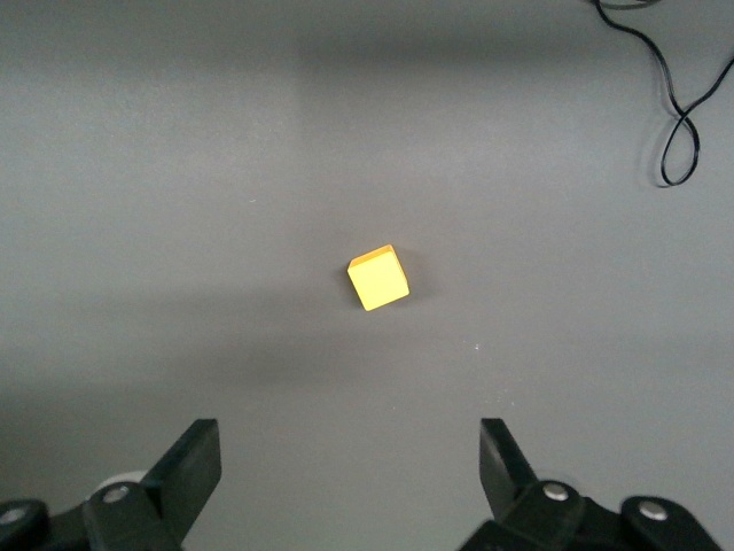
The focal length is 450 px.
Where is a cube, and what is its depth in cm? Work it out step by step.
Location: (379, 279)
Edge pixels: (353, 289), (402, 267)
Apparent span = √((402 - 353)² + (289 - 267)²) = 54 px
Actual span ≈ 5.6 cm
Depth = focal length × actual span / apparent span = 450 × 5.6 / 54 = 46.7 cm
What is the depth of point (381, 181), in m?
0.489
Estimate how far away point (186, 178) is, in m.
0.493
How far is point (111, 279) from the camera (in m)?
0.521
